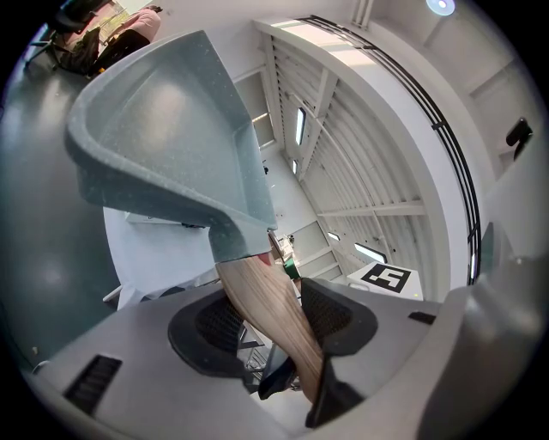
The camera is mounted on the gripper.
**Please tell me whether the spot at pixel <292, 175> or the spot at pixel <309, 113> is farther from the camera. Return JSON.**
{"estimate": "spot at pixel <292, 175>"}

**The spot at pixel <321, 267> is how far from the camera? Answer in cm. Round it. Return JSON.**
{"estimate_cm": 541}

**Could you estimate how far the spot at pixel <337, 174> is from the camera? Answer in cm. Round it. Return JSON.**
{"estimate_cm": 281}

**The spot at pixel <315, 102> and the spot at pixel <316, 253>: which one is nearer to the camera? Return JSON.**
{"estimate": "spot at pixel <315, 102>"}

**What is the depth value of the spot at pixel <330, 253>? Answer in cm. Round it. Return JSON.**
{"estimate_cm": 526}

